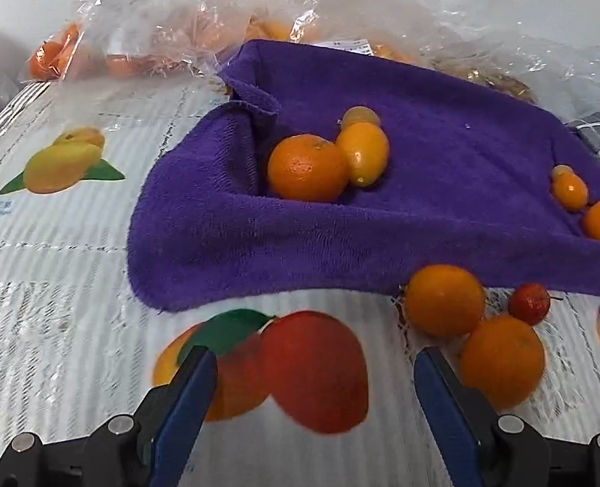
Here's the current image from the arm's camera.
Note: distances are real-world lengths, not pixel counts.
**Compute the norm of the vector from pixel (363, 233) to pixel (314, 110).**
5.9 inches

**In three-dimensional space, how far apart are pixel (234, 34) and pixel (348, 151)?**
6.8 inches

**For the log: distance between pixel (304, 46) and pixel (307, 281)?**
8.5 inches

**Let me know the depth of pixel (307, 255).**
5.8 inches

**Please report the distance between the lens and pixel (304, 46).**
10.7 inches

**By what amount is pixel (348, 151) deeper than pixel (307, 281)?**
1.4 inches

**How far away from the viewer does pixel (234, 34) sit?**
10.6 inches

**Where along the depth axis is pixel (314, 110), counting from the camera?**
10.2 inches

